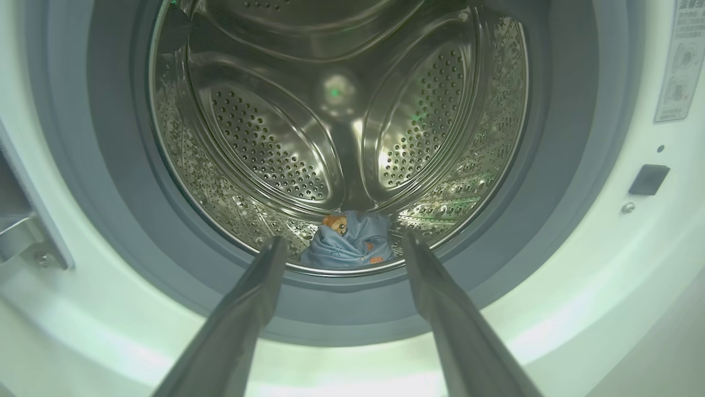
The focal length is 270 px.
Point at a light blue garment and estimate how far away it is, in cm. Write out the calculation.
Position in the image: (334, 251)
Endpoints: (310, 245), (387, 233)
Size in the image = √((387 - 310)² + (245 - 233)²) = 78 px
Physical size ≈ 10.5 cm
Depth = focal length · physical size / size in the image = 270 · 10.5 / 78 = 36.3 cm
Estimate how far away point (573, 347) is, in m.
0.25
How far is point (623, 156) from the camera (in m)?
0.17
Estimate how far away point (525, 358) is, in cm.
24.4
